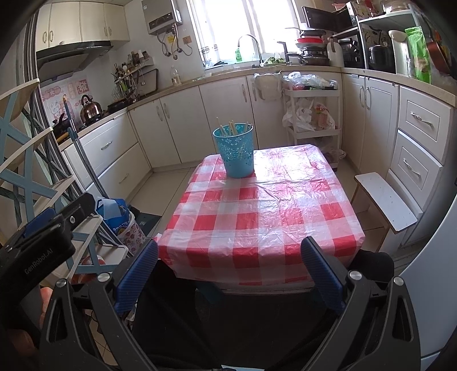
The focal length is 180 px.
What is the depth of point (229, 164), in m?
0.569
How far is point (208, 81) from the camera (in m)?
1.126
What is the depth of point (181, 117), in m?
1.335
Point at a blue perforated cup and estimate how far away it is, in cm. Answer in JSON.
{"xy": [234, 152], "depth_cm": 52.9}
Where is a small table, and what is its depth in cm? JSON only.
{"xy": [257, 211], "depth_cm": 44.9}
